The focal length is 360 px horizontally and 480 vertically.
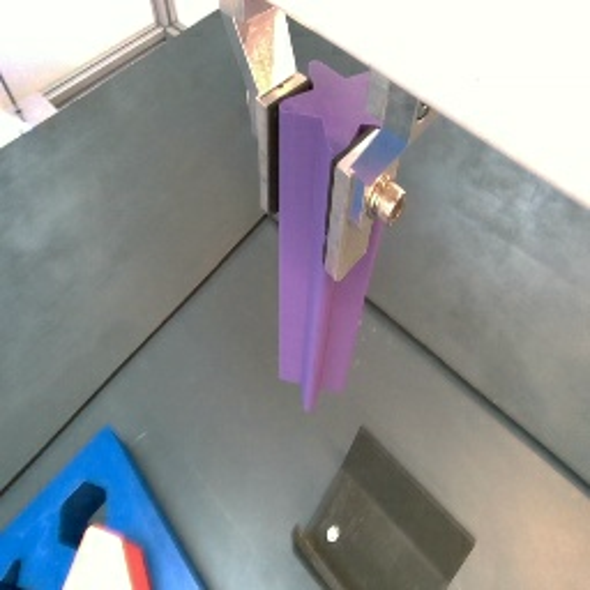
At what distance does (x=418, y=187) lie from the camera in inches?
16.43

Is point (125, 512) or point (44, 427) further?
point (44, 427)

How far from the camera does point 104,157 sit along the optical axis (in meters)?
0.409

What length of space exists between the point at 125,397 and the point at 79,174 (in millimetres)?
195

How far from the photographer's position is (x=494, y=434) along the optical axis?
38.2 centimetres

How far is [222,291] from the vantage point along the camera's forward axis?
47.7 cm

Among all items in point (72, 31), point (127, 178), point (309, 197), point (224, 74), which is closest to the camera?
point (309, 197)

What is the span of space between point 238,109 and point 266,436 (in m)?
0.329

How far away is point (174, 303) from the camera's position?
1.498 ft

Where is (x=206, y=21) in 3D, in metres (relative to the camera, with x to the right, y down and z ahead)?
(-0.106, -0.269, 0.465)

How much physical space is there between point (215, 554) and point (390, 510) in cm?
16.9

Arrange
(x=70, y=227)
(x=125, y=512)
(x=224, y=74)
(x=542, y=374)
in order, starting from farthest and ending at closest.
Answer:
(x=224, y=74) > (x=70, y=227) > (x=542, y=374) > (x=125, y=512)

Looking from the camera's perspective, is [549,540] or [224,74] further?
[224,74]

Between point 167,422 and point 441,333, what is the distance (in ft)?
1.046

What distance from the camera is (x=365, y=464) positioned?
0.352 metres

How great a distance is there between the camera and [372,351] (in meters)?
0.431

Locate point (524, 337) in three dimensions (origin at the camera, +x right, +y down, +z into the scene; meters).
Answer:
(0.247, 0.031, 0.373)

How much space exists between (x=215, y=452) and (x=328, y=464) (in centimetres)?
11.9

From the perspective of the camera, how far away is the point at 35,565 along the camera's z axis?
295 mm

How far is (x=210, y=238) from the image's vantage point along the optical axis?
0.483m

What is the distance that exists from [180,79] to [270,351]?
0.919ft

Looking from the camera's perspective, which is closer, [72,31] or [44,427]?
[44,427]

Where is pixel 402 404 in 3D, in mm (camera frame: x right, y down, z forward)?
(127, 89, 400)
